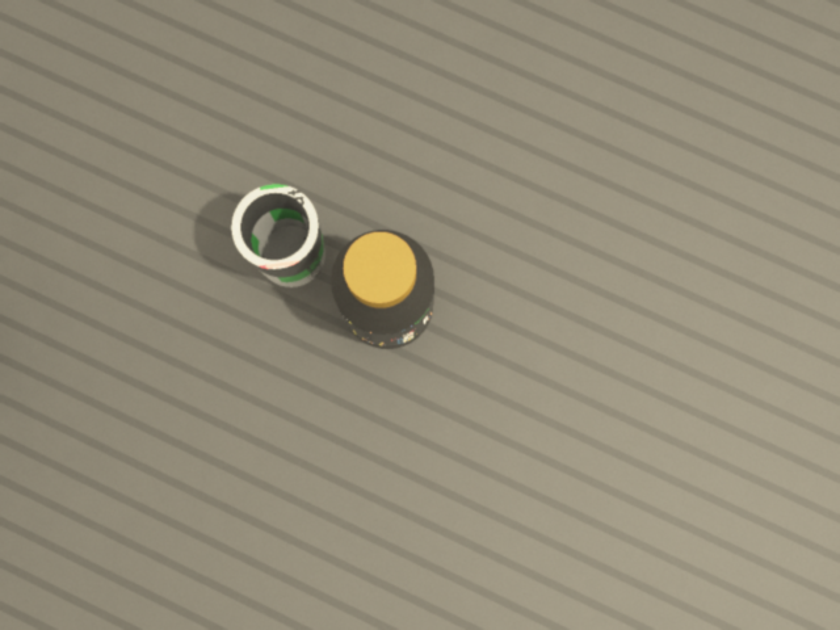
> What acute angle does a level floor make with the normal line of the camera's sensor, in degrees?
81°
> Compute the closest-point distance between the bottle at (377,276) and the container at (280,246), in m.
0.013 metres
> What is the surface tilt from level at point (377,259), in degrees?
0°
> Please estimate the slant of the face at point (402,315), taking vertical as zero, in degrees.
28°
